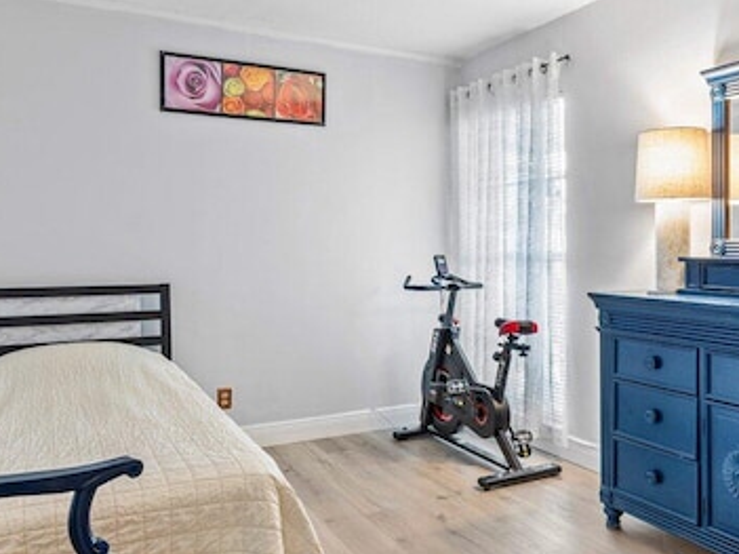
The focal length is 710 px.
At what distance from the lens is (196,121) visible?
411cm

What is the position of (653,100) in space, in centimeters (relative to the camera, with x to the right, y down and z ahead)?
(135, -84, 326)

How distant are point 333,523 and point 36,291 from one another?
6.20ft

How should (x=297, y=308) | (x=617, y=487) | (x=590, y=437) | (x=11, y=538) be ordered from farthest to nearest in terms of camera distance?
(x=297, y=308) → (x=590, y=437) → (x=617, y=487) → (x=11, y=538)

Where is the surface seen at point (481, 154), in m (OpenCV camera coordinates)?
(0.71, -0.78, 4.44)

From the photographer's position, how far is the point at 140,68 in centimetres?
397

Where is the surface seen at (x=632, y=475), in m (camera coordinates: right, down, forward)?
(1.09, 0.82, 2.87)

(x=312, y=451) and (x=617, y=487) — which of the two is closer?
(x=617, y=487)

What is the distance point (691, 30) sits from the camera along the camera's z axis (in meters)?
3.06

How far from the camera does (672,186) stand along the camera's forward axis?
114 inches

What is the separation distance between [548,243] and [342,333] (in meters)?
1.44

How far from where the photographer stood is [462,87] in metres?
4.72

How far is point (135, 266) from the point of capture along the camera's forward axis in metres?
3.97

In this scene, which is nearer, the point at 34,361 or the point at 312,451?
the point at 34,361

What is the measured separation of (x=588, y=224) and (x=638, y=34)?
97 cm

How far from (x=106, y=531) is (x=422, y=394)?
113 inches

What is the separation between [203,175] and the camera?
13.5 feet

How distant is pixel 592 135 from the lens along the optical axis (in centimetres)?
363

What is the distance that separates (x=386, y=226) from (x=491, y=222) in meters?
0.72

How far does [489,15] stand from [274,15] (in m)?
1.20

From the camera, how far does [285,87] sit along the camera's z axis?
4.33m

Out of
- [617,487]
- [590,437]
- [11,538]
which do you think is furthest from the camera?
[590,437]

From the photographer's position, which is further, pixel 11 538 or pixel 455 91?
pixel 455 91
